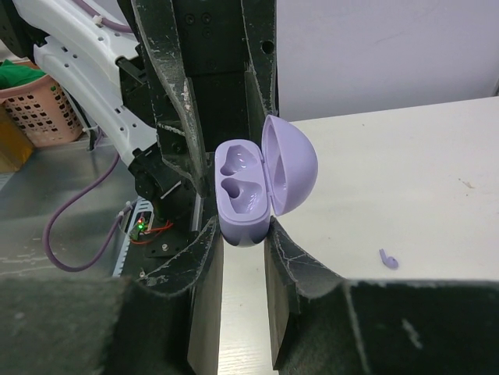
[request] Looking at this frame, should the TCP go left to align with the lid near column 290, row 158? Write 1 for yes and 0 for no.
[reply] 0
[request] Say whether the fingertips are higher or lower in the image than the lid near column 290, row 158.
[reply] Lower.
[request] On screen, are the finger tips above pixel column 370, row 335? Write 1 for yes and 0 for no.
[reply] 1.
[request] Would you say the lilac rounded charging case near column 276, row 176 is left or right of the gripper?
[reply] Right.
